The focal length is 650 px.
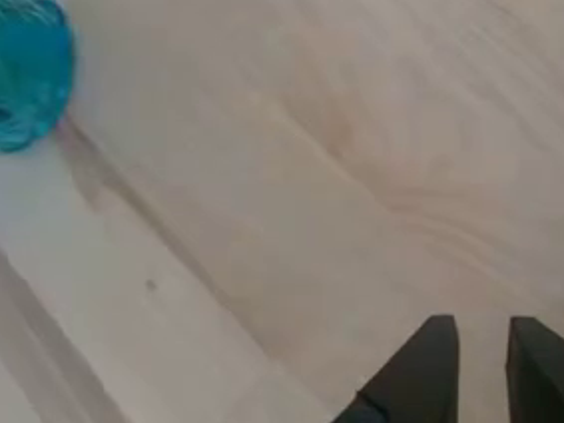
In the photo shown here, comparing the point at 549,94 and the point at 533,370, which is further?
the point at 549,94

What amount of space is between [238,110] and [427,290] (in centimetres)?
7.2

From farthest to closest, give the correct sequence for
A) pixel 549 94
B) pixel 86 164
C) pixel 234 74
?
pixel 86 164 > pixel 234 74 > pixel 549 94

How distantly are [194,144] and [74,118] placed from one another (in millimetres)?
46

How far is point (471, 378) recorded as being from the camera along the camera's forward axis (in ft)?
0.452

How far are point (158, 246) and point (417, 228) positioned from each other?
0.252 ft

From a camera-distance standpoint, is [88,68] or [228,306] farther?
[88,68]

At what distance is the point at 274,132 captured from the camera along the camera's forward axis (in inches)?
6.80

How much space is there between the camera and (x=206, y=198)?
0.182 metres

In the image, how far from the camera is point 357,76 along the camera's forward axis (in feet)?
0.528

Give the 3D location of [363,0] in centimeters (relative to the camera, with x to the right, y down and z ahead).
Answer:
(2.1, -5.3, 16.2)

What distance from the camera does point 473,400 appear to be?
0.137m

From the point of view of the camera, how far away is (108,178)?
0.202 m

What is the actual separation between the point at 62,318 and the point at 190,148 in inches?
2.56

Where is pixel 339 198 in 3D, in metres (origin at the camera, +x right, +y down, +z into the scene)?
(0.015, -0.003, 0.160)

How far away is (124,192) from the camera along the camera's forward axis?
198 millimetres

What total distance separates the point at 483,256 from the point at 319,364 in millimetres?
49

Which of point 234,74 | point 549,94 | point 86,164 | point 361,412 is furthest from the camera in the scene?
point 86,164

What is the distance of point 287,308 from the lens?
0.542 feet

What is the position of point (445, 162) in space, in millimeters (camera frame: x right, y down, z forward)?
(38, -11, 146)

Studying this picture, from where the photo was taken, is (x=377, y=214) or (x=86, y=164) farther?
(x=86, y=164)

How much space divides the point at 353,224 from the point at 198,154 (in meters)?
0.052

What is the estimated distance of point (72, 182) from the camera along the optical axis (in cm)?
21.0
